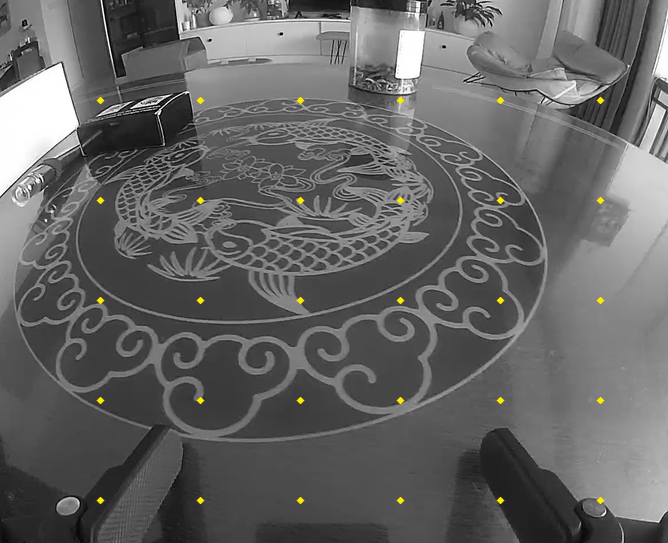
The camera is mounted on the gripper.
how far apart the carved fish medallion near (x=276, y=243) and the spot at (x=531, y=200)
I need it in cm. Best guess: 17.6 centimeters.
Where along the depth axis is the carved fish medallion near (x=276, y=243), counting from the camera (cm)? Somewhere near 17.6 centimeters.
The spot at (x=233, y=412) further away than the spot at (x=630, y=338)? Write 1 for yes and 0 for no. 0
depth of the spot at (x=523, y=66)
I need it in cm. Close to 158.8 centimeters.
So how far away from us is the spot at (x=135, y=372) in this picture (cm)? Around 12.2 centimeters.
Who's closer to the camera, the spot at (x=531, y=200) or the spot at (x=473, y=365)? The nearer one is the spot at (x=473, y=365).
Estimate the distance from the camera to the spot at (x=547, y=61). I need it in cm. Somewhere near 156.3 centimeters.
